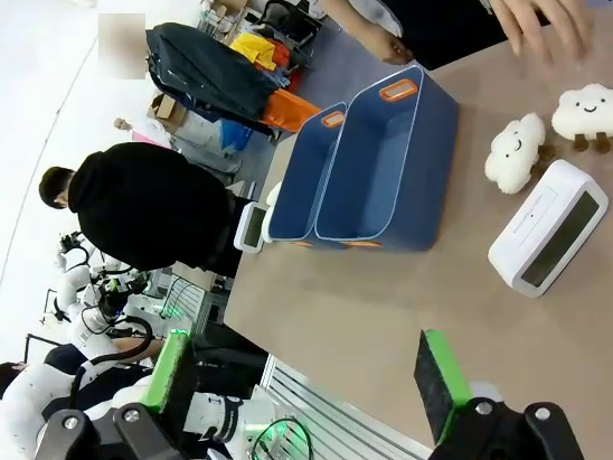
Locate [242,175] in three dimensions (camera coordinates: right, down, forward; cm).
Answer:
(-87.2, -74.5, 543.3)

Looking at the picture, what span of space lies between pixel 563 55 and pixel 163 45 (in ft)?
6.09

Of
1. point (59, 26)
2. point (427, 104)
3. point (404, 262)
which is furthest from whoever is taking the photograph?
point (59, 26)

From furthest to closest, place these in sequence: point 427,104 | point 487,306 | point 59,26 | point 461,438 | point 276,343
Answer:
point 59,26 > point 276,343 > point 427,104 > point 487,306 > point 461,438

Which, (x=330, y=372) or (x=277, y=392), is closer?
(x=330, y=372)

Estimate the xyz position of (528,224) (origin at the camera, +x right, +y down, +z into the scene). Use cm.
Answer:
(21.4, -0.5, 35.2)

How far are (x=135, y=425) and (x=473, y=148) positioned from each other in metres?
0.56

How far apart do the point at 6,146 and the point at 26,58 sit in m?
1.10

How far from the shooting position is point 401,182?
50.9cm

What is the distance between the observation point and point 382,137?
740 mm

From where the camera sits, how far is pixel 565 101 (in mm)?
376

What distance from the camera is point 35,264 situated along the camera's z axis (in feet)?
13.24

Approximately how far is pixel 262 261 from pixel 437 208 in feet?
1.99

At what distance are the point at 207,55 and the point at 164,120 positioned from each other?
11.533 feet

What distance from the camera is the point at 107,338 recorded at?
1.09 m

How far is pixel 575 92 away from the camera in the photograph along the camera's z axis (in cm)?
37.0

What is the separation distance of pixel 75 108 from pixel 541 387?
17.501 feet

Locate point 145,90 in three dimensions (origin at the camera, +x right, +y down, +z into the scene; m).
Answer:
(-2.179, -1.914, 5.019)

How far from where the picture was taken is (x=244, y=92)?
2041mm

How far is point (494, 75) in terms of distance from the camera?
1.775ft

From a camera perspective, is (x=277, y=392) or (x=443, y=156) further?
(x=277, y=392)

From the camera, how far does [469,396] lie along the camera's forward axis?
0.10 m

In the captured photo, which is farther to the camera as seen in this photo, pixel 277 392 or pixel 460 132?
pixel 277 392
